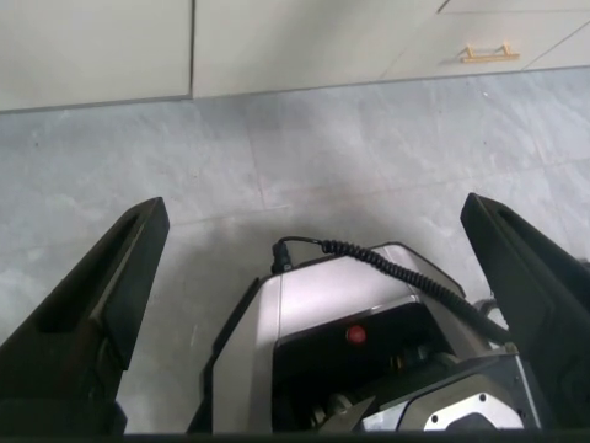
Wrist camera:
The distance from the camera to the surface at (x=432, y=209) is 1020 mm.
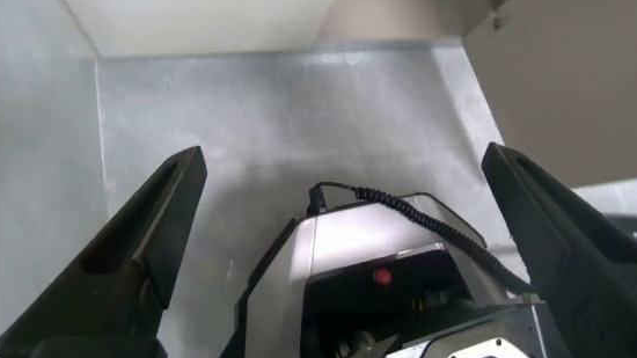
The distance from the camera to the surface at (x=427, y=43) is 906 mm.
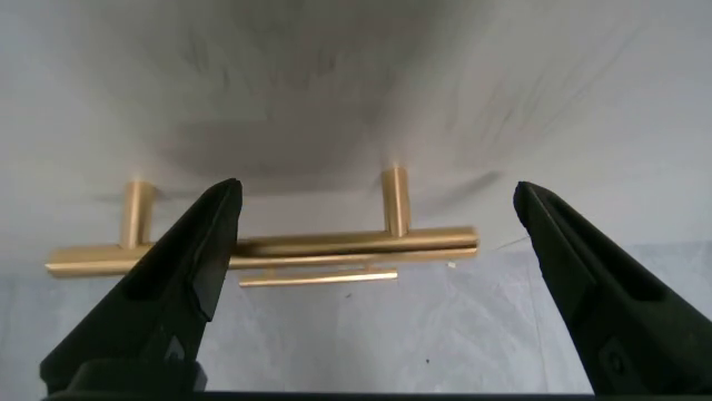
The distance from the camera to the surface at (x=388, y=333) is 560 mm.
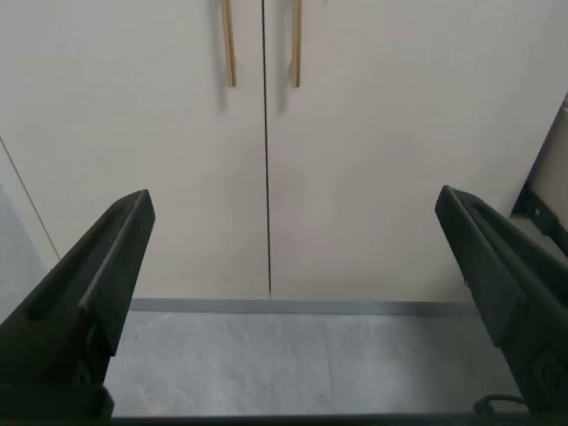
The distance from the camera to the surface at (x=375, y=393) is 787 mm.
